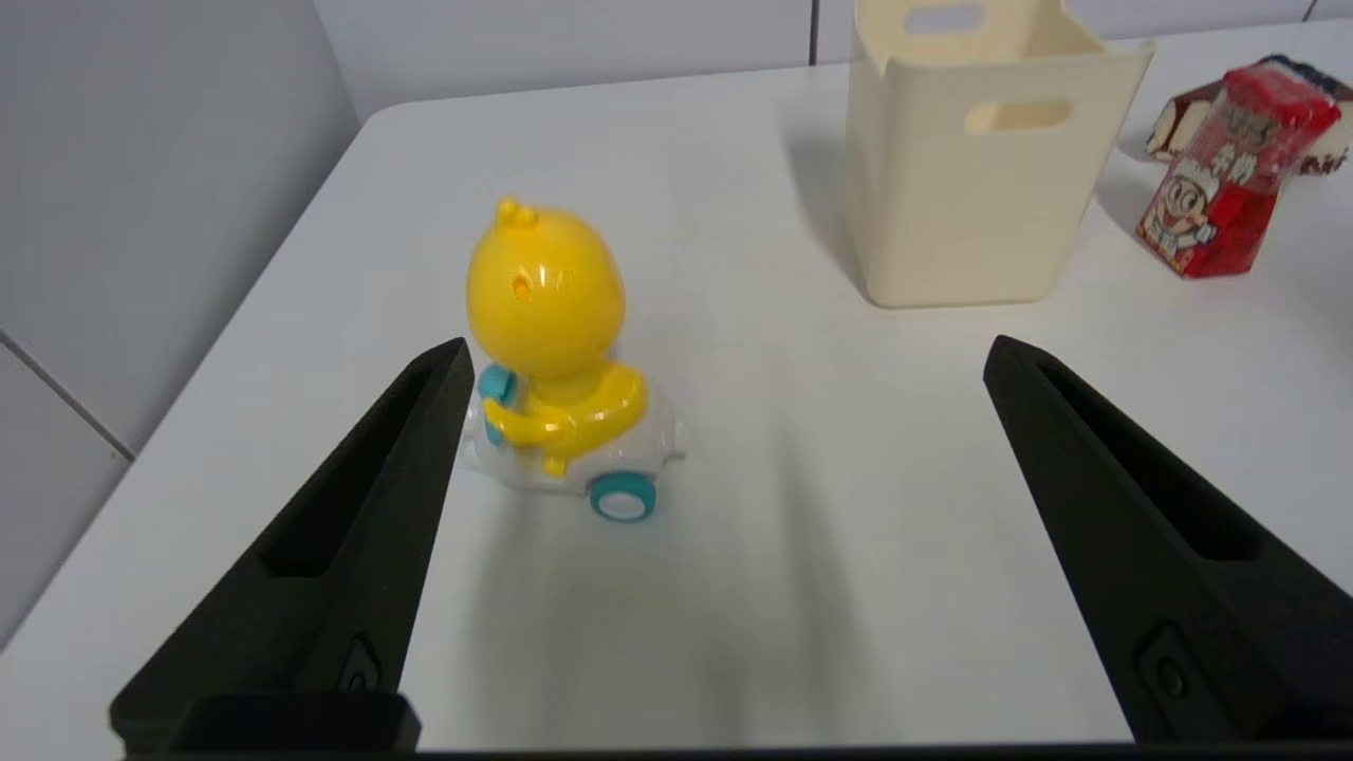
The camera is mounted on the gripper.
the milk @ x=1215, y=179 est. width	0.05 meters
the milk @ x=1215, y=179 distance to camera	0.32 meters
